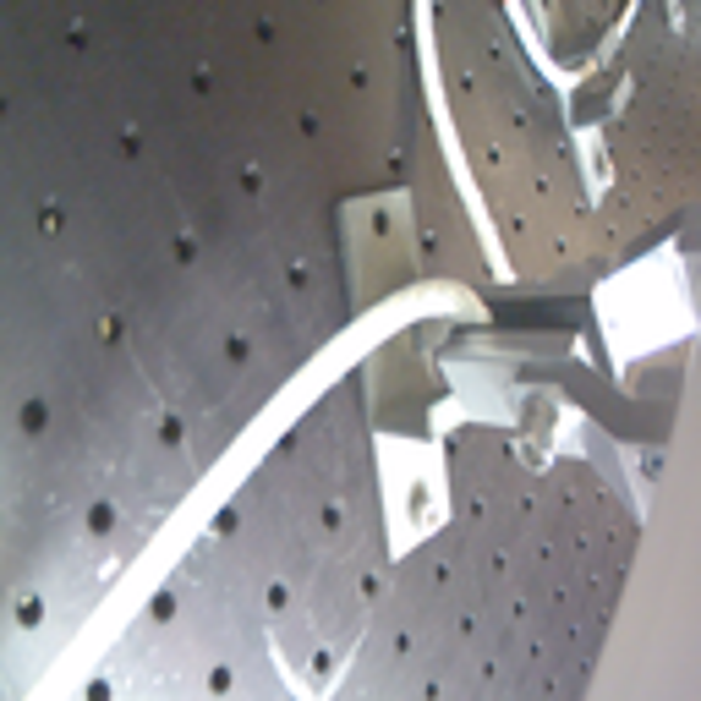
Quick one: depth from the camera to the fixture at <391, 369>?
18.5 centimeters
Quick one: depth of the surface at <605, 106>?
24.0 centimeters
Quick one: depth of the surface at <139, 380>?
13.7 centimeters
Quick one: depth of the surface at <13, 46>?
11.6 centimeters
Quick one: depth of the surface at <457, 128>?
21.0 centimeters
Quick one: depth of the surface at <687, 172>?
37.4 centimeters
